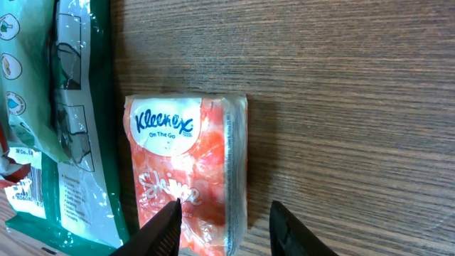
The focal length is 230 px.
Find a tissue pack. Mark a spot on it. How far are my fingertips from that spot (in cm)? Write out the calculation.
Where the fingertips would meet: at (224, 212), depth ≈ 9.5 cm
Tissue pack: at (188, 163), depth ≈ 9.5 cm
Forward = object depth - fingertip depth = 9.5 - 9.5 = 0.0 cm
Right of the fingertips ≈ -1.5 cm
Down from the fingertips ≈ -2.0 cm
Total distance = √(forward² + right² + down²) = √(0.0² + (-1.5)² + (-2.0)²) = 2.5 cm
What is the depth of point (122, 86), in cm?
13.8
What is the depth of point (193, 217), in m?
0.100
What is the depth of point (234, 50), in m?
0.106
